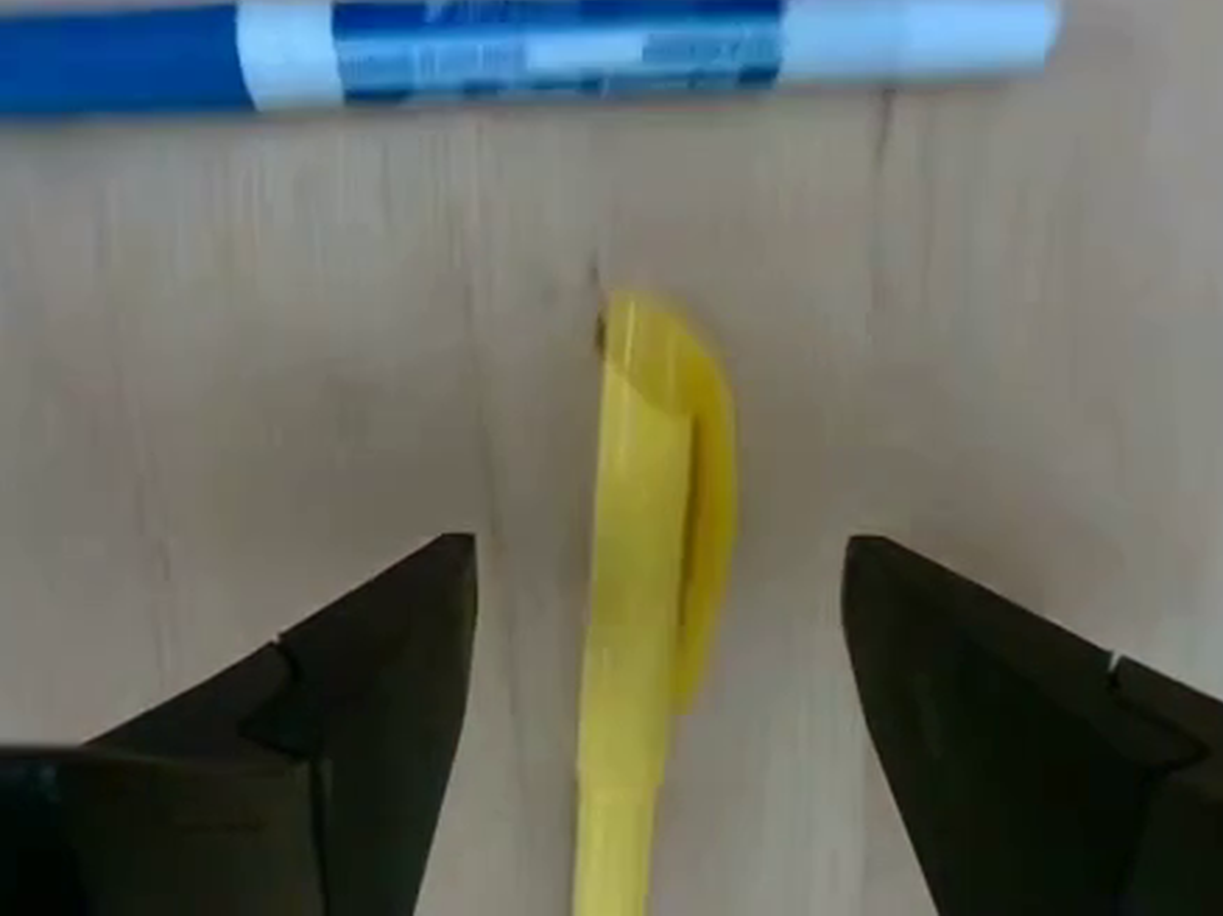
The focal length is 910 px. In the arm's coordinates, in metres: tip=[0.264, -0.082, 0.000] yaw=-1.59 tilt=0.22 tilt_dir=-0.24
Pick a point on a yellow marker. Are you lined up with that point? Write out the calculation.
Yellow marker: pixel (654, 515)
Spot straight below the gripper: (644, 580)
Error right in the image ≈ 0.001 m
Error up in the image ≈ 0.009 m
Image right, in the arm's axes = (cos(yaw), sin(yaw)) = (cos(-1.59), sin(-1.59)) = (-0.019, -1.000)
Image up, in the arm's axes = (-sin(yaw), cos(yaw)) = (1.000, -0.019)
Move = error right * image right + error up * image up = 0.001 * (-0.019, -1.000) + 0.009 * (1.000, -0.019) = (0.009, -0.001) m
New position = tip + move = (0.264, -0.082) + (0.009, -0.001) = (0.273, -0.083) m
Length of the move = sqrt(0.009^2 + (-0.001)^2) = 0.009 m
Lined up (within 0.02 m)? 0.009 < 0.02, so yes
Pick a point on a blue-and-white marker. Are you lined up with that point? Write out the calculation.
Blue-and-white marker: pixel (428, 51)
Spot straight below the gripper: (644, 580)
Error right in the image ≈ -0.024 m
Error up in the image ≈ 0.060 m
Image right, in the arm's axes = (cos(yaw), sin(yaw)) = (cos(-1.59), sin(-1.59)) = (-0.019, -1.000)
Image up, in the arm's axes = (-sin(yaw), cos(yaw)) = (1.000, -0.019)
Move = error right * image right + error up * image up = -0.024 * (-0.019, -1.000) + 0.060 * (1.000, -0.019) = (0.060, 0.023) m
New position = tip + move = (0.264, -0.082) + (0.060, 0.023) = (0.324, -0.059) m
Length of the move = sqrt(0.060^2 + 0.023^2) = 0.064 m
Lined up (within 0.02 m)? 0.064 >= 0.02, so no
